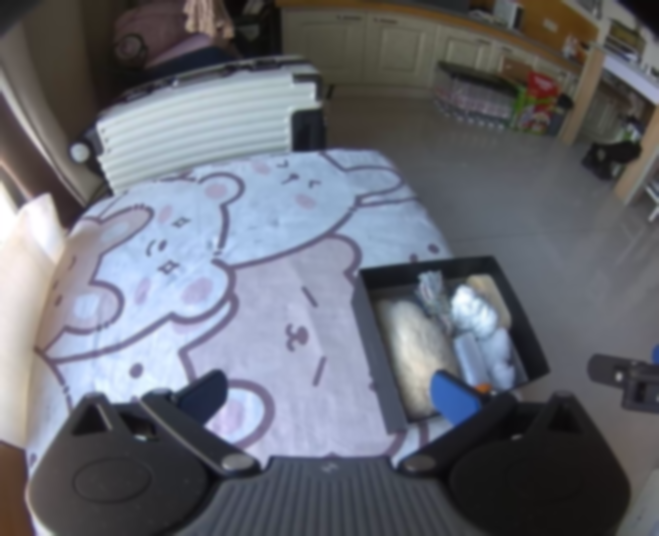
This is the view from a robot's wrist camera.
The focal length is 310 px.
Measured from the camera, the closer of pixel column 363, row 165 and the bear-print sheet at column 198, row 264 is the bear-print sheet at column 198, row 264.
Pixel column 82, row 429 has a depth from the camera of 0.064 m.
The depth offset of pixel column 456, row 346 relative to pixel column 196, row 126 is -0.155 m.
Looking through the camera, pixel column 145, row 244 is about 0.450 m away.
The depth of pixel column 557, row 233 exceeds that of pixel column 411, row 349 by 0.481 m.
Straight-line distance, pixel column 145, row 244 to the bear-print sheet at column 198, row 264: 0.128 m.
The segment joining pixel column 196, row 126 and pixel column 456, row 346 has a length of 0.577 m.
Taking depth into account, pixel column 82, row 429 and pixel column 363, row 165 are 0.613 m apart.
